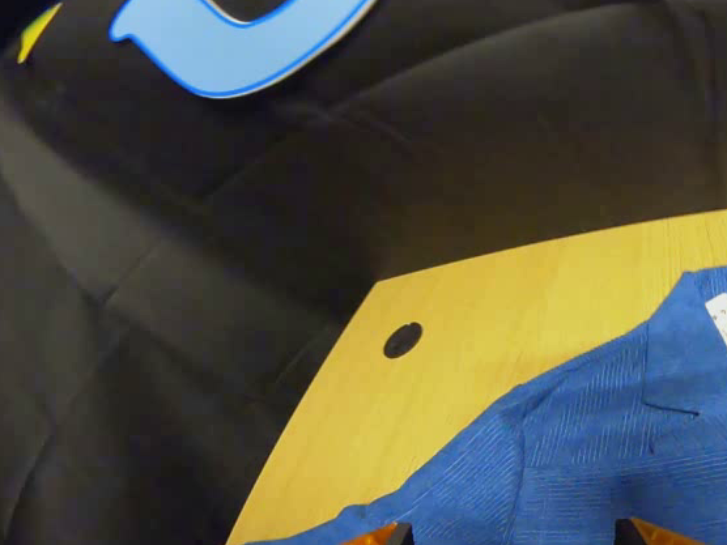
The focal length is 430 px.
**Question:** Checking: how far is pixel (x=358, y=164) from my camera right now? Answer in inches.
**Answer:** 18.2 in

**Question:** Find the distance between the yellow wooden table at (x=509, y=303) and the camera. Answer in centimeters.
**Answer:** 40.3 cm

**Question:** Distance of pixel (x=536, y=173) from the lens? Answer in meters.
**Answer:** 0.381 m

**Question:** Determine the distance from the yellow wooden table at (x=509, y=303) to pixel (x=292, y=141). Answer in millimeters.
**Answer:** 324 mm

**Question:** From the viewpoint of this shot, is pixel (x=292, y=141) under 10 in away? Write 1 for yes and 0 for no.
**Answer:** 0

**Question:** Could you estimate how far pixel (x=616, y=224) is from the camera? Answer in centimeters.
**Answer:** 38.2 cm

